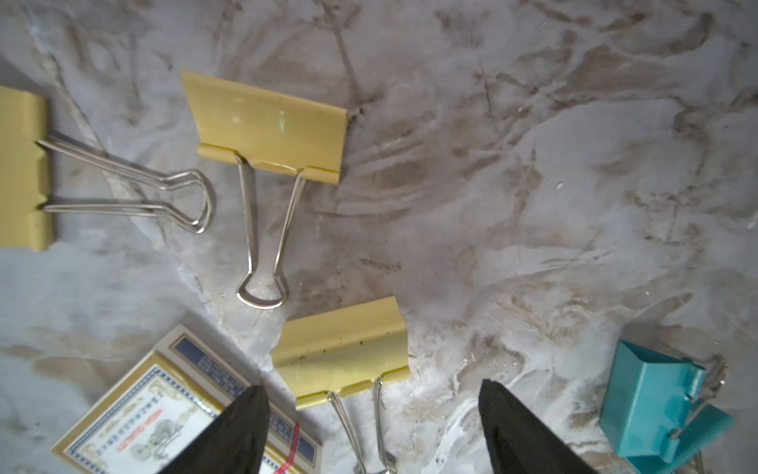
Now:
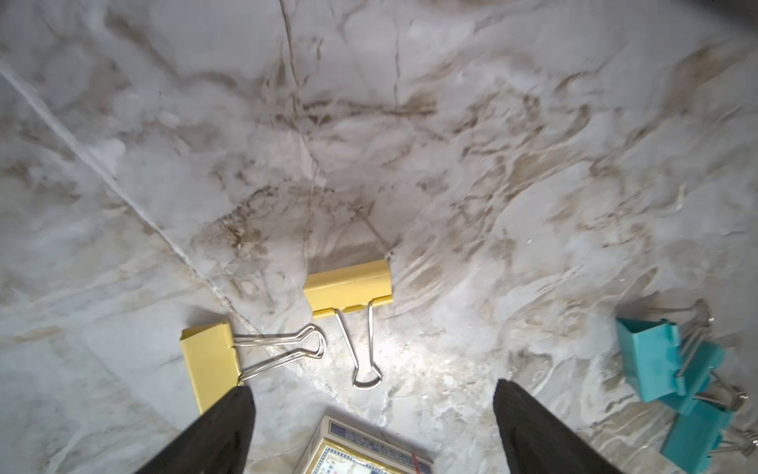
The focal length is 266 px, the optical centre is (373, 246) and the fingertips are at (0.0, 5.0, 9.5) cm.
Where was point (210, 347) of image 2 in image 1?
out of view
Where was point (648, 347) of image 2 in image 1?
[652, 387]
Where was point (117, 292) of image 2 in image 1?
out of view
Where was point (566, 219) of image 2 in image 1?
[618, 176]
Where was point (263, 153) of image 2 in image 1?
out of view
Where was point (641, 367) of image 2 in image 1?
[634, 410]
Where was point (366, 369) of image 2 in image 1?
[266, 278]
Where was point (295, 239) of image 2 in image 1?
[207, 8]
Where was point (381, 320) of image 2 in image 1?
[311, 213]
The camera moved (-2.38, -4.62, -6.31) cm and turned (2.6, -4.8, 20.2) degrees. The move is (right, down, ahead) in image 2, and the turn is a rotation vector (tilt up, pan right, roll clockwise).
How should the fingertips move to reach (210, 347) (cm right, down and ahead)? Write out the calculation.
Same point in image 1: out of view, so can't triangulate
Depth by eye ≈ 15.8 cm
Right of the camera ≈ -9.7 cm
Down from the camera ≈ 5.6 cm
Offset = (right, down, depth) - fingertips = (-9.7, 5.6, 15.8) - (0.0, 5.0, 9.5) = (-9.7, 0.6, 6.3) cm
Between the fingers? no
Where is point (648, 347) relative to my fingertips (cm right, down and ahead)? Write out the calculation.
Same point in image 1: (652, 387)
Lens distortion: small
Without the rotation = (652, 387) rotated by (-2.6, 4.8, -20.2) degrees = (749, 295)
Shift in x = 749 - 648 = 101 px
Pixels from centre = 749 - 373 = 376 px
Depth = (focal length × move right - pixels from centre × move ahead) / shift = (266 × (-2.38) - 376 × (-6.31)) / 101 = (-633.08 - (-2372.56)) / 101 = 1739.48 / 101 = 17.2 cm
Right of the camera ≈ 17.9 cm
Down from the camera ≈ 6.1 cm
Offset = (right, down, depth) - fingertips = (17.9, 6.1, 17.2) - (0.0, 5.0, 9.5) = (17.9, 1.1, 7.7) cm
Between the fingers? no
